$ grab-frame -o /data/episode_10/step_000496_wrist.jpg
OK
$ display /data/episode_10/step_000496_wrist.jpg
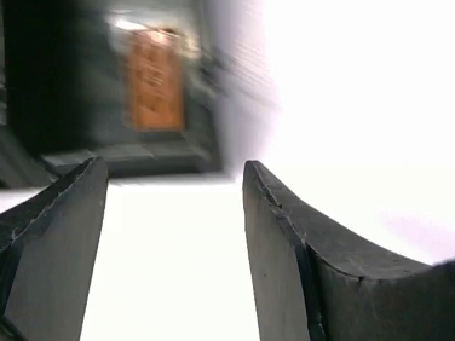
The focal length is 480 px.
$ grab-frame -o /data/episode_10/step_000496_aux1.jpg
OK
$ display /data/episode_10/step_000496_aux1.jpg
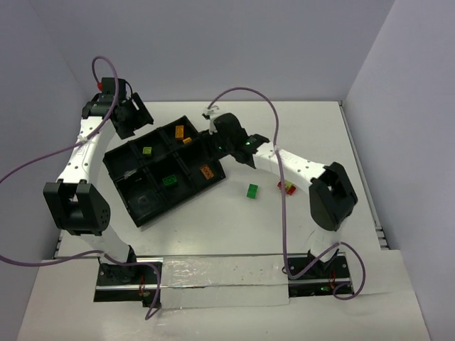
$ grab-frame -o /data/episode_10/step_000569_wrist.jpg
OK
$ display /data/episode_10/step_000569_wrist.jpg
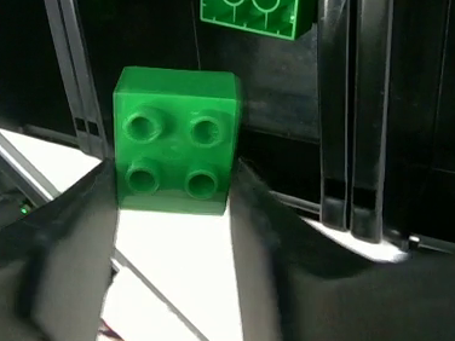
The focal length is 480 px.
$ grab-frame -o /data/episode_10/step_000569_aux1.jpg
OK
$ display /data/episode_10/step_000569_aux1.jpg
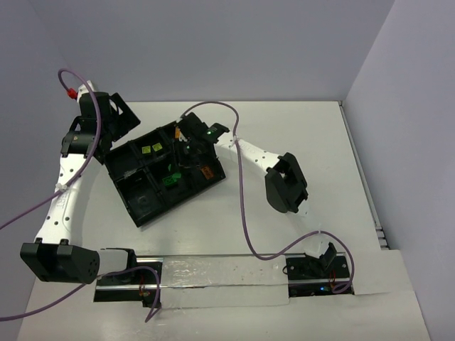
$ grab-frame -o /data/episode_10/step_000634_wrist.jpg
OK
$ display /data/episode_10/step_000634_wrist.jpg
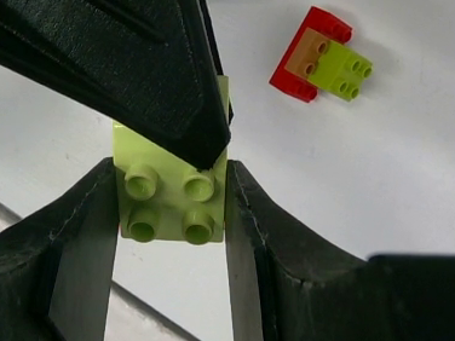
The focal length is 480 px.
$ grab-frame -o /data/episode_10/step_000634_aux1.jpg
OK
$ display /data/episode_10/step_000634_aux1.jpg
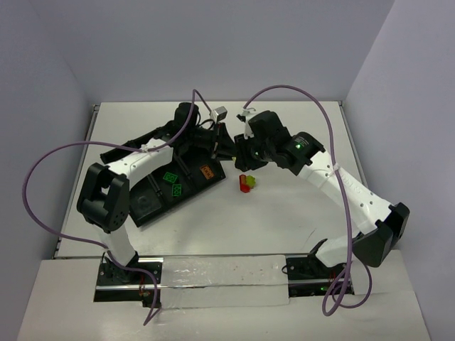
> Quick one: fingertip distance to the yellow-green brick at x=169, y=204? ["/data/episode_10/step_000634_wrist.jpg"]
15 mm
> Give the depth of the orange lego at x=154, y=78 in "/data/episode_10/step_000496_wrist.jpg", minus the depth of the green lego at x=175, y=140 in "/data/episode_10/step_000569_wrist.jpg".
172 mm
